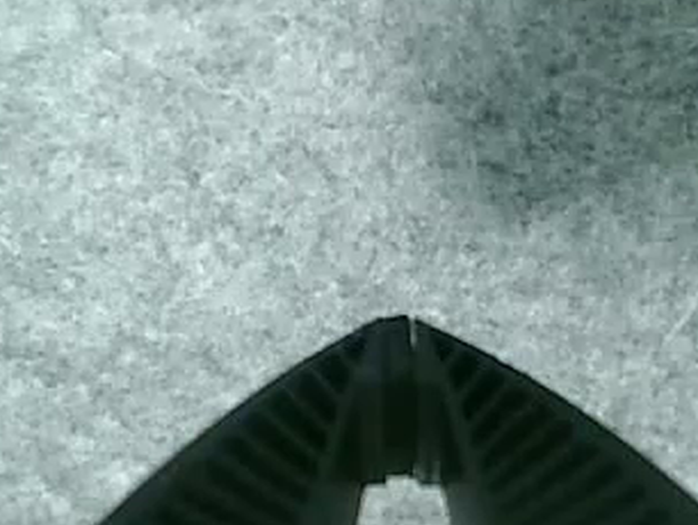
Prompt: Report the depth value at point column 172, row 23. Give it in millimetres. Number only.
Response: 136

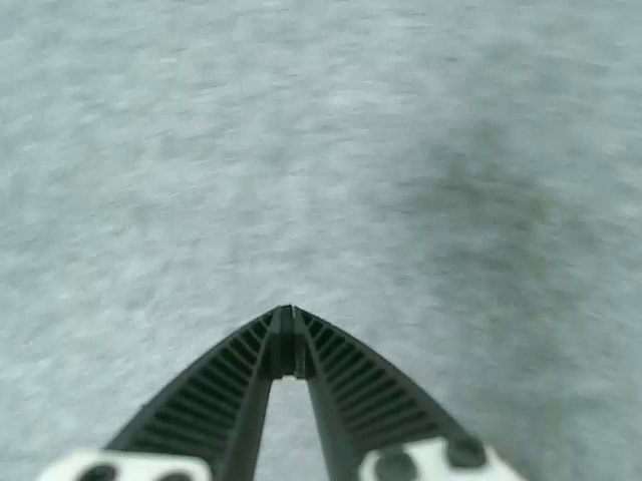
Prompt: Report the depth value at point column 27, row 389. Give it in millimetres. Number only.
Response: 279

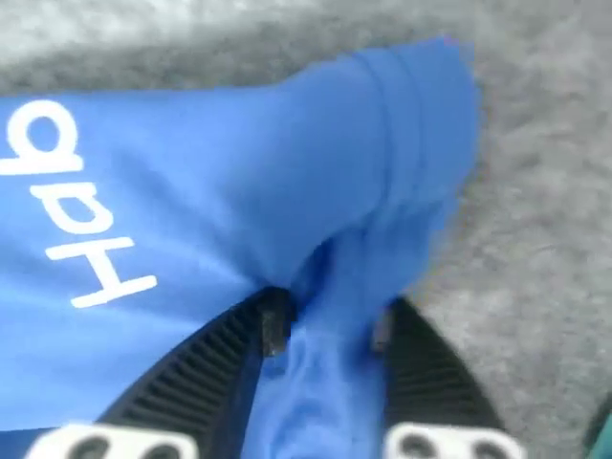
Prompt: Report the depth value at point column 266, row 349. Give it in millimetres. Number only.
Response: 121

